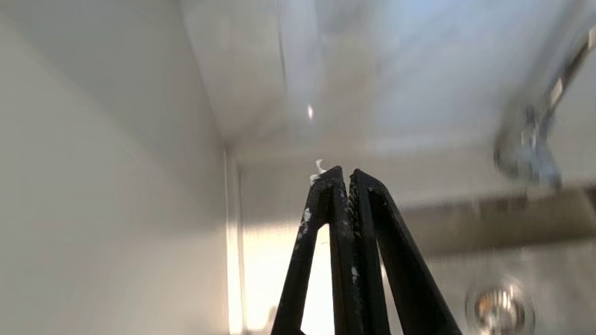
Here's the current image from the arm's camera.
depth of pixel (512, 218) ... 0.78 metres
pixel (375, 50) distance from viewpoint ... 0.59 metres
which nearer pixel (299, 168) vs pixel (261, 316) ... pixel (261, 316)
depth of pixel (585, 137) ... 0.78 metres
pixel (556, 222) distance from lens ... 0.80 metres
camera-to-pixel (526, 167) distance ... 0.67 metres
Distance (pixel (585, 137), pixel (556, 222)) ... 0.15 metres
